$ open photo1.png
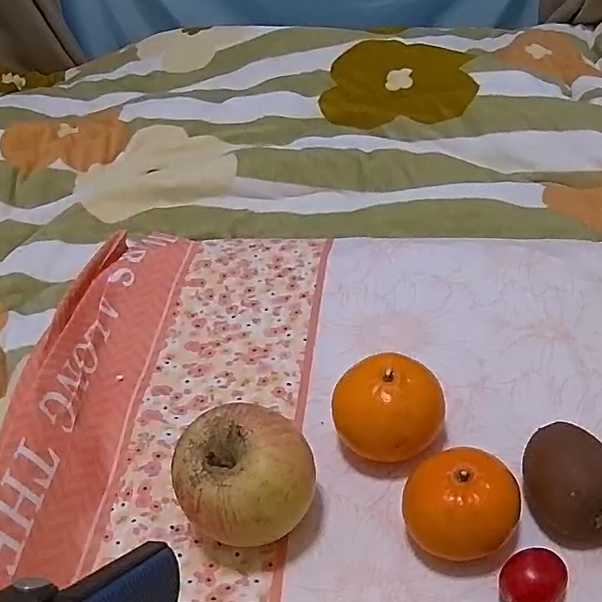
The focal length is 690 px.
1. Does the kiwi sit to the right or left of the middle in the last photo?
right
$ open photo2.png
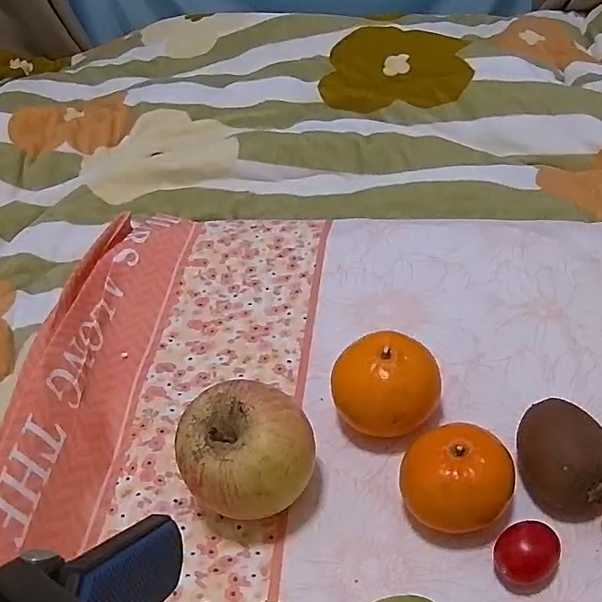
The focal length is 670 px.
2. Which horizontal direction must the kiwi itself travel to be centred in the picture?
left
